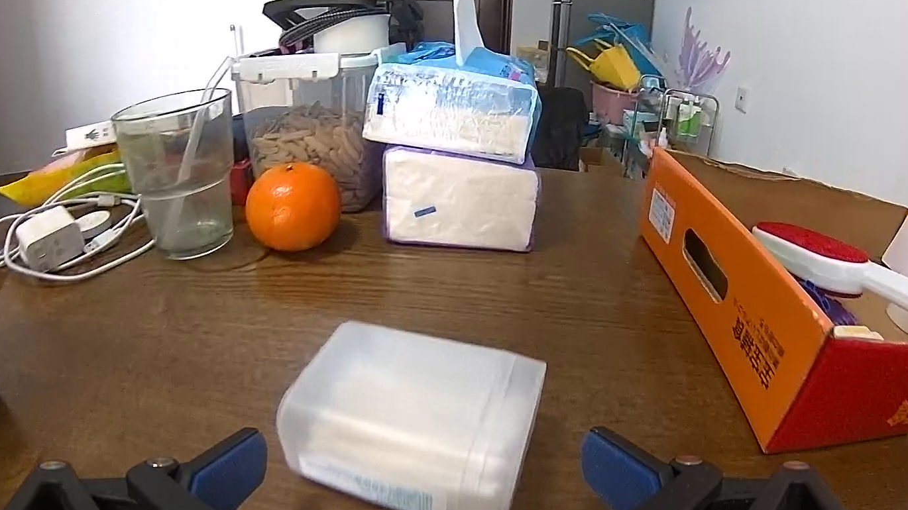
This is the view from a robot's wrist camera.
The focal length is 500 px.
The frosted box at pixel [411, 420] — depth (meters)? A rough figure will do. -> Approx. 0.16 meters.
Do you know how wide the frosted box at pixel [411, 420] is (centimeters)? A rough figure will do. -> Approx. 8 centimeters.
